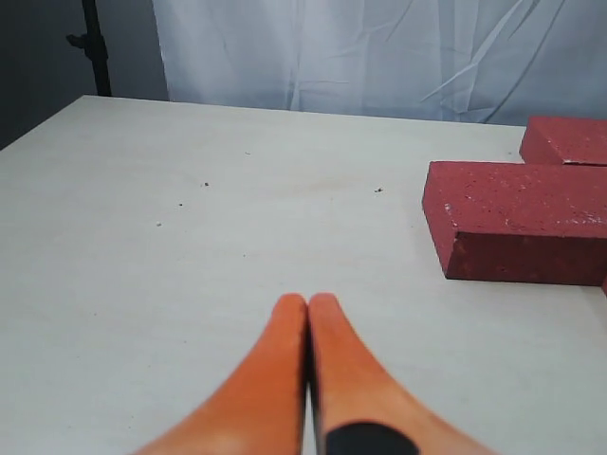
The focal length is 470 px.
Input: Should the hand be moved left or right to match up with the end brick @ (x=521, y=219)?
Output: Hmm, right.
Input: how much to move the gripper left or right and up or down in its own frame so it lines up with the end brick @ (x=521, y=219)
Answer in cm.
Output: The gripper should go 17.4 cm to the right and 7.0 cm down.
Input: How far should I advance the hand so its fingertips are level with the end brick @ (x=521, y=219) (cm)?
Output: Approximately 24.9 cm.
